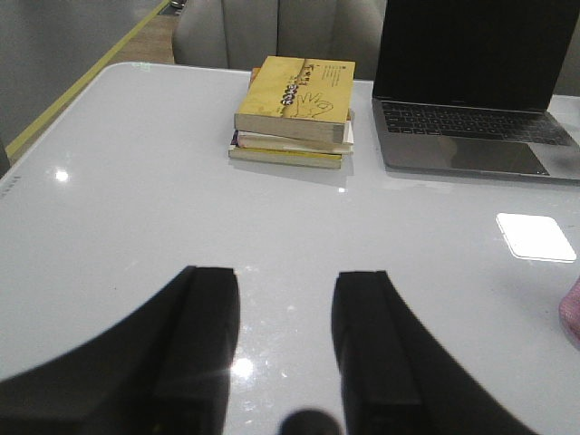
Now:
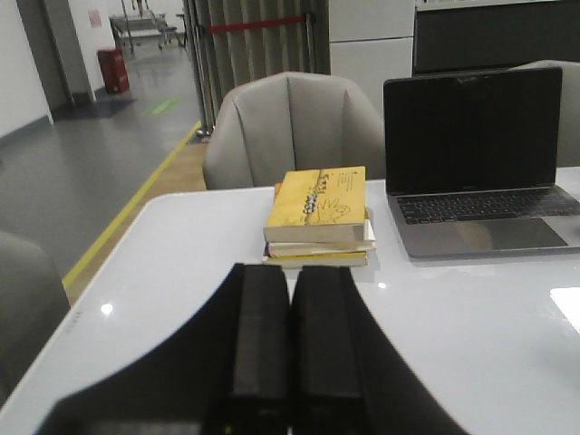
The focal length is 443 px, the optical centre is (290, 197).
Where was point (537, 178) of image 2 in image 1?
[531, 102]
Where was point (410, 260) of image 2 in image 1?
[386, 169]
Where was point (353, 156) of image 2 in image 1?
[343, 50]
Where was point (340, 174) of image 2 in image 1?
[326, 67]
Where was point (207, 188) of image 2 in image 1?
[176, 61]
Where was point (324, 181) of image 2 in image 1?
[308, 72]
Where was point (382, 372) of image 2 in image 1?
on the gripper
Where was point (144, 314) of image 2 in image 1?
[91, 188]
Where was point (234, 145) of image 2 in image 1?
[211, 16]
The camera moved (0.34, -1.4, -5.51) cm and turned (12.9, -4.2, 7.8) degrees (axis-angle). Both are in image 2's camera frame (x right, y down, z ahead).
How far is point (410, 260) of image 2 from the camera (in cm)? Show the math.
Match in image 1: (386, 169)
Lens distortion: small
With the camera's turn undone = (386, 169) rotated by (-12.9, 4.2, -7.8) degrees = (424, 254)
Disparity in x = 424 - 410 = 14 px
Pixels from centre = 424 - 290 = 134 px
Depth = (focal length · move right - pixels from centre · move ahead) / disparity = (443 · 0.34 - 134 · (-5.51)) / 14 = (150.62 - (-738.34)) / 14 = 888.96 / 14 = 63.5 cm
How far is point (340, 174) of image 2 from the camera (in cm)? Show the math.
Match in image 1: (326, 67)
Lens distortion: small
With the camera's turn undone = (326, 67) rotated by (-12.9, 4.2, -7.8) degrees = (346, 164)
Disparity in y = 164 - 174 = -10 px
Pixels from centre = 164 - 197 = -33 px
Depth = (focal length · move down - pixels from centre · move ahead) / disparity = (443 · (-1.4) - (-33) · (-5.51)) / (-10) = (-620.2 - 181.83) / (-10) = -802.03 / (-10) = 80.2 cm
